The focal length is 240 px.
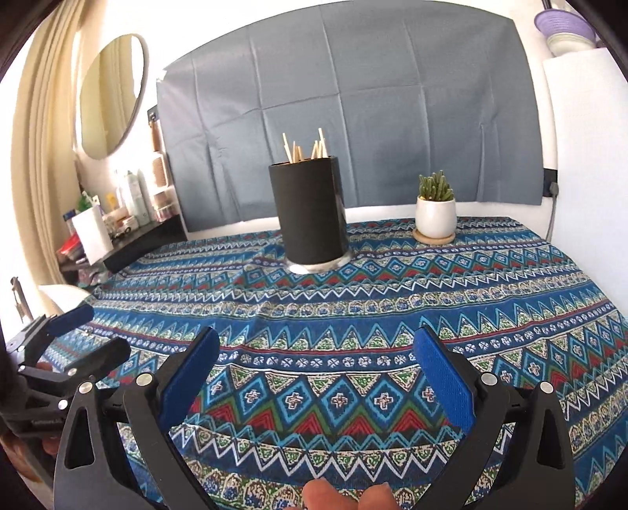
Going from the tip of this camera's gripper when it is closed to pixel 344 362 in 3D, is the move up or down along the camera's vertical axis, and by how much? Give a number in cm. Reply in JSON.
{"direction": "down", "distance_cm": 5.5}

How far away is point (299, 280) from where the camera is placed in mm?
355

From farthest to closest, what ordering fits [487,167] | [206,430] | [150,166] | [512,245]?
[150,166], [487,167], [512,245], [206,430]

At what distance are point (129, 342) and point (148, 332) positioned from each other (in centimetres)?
3.6

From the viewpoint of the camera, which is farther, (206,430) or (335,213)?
(335,213)

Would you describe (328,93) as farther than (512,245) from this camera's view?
Yes

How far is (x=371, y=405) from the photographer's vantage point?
160mm

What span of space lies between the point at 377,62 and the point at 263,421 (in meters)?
0.707

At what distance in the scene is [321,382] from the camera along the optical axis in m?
0.190

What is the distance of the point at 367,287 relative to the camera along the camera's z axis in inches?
12.04

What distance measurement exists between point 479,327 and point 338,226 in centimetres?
24.1

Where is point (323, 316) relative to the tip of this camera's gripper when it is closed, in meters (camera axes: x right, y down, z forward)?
(0.010, 0.027, 0.143)

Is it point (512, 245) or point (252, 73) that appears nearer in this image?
point (512, 245)

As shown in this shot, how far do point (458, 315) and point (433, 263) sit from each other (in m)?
0.117

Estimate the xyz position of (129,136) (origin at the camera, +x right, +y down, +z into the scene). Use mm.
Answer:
(-713, -482, 633)

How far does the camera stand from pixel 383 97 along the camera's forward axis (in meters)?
0.476

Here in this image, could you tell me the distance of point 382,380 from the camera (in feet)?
0.587

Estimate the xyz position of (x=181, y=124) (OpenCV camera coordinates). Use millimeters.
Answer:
(-421, -434, 596)

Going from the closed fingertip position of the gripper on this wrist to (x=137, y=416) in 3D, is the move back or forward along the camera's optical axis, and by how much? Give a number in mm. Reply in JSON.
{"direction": "back", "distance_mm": 86}

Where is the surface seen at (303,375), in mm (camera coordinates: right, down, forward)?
(-10, 102, 199)

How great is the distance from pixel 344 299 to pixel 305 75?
55.6cm

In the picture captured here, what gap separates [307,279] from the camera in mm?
354

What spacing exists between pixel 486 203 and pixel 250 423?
2.341ft

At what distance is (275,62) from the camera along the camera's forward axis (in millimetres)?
474

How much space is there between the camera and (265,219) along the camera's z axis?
69.6 cm

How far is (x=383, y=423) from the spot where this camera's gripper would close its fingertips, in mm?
97

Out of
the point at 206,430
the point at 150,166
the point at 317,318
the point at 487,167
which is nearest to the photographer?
the point at 206,430
